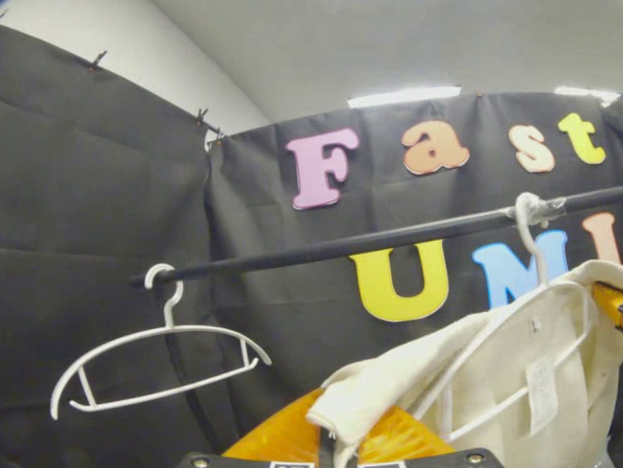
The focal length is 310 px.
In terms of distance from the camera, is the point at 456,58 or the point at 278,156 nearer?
the point at 278,156

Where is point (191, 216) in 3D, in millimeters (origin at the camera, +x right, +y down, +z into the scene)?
(-442, -73, 1043)

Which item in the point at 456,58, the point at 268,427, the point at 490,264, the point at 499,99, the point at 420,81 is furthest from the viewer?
the point at 420,81

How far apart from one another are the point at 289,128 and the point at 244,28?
1205 mm

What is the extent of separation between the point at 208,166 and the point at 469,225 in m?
1.180

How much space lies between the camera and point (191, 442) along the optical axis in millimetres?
649

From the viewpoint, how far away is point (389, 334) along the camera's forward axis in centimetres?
81.7

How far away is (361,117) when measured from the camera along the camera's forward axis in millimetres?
1100

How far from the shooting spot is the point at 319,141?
1.105m

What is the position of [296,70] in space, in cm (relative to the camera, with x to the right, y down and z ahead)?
(-13.6, -141.7, 199.3)

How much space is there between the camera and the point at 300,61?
1.905 m

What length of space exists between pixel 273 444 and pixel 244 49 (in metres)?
2.331

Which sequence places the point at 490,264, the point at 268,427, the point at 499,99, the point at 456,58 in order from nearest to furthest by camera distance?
the point at 268,427, the point at 490,264, the point at 499,99, the point at 456,58

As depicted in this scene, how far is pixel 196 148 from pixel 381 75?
1.680 metres

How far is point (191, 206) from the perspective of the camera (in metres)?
1.055

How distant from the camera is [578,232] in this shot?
2.410 feet

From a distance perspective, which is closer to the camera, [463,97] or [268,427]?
[268,427]

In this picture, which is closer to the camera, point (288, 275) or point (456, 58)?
point (288, 275)

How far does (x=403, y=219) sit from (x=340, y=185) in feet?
0.856

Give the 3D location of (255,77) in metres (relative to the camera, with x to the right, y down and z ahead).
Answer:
(-0.457, -1.376, 2.021)

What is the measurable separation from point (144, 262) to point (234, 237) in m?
0.350

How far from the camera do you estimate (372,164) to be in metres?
1.022

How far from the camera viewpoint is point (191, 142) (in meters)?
1.164
